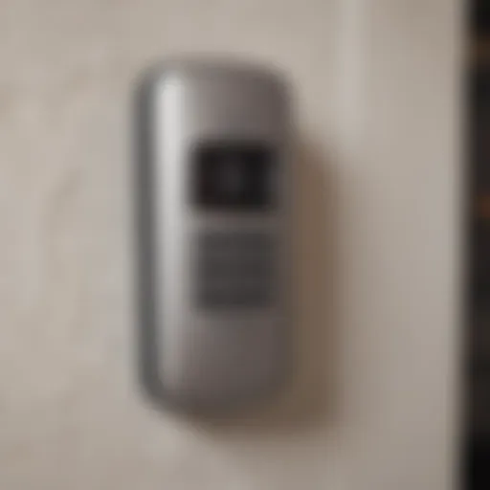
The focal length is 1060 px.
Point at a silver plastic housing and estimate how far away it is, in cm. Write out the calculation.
Position in the image: (176, 222)
Edge pixels: (205, 64), (211, 406)
Apparent size = sqrt((211 - 205)^2 + (406 - 64)^2) = 342 px
True size: about 14.5 cm
Depth = focal length * true size / apparent size = 1060 * 14.5 / 342 = 44.9 cm
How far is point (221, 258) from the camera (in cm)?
45.1
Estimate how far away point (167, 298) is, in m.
0.448
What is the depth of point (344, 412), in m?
0.499
